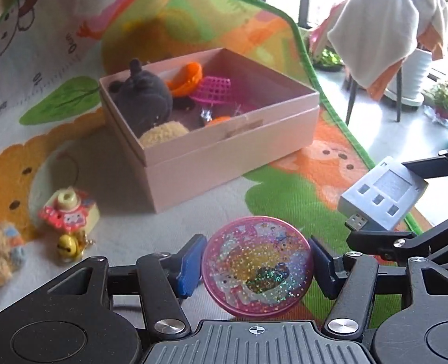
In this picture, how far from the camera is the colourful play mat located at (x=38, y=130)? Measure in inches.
14.6 in
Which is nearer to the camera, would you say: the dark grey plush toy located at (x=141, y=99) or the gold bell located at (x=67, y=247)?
the gold bell
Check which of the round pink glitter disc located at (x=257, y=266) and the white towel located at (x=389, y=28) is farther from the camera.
the white towel
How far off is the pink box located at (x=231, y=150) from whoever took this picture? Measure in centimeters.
26.2 cm
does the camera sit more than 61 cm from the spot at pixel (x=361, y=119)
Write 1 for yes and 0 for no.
1
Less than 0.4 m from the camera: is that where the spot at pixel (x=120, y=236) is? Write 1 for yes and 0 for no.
1
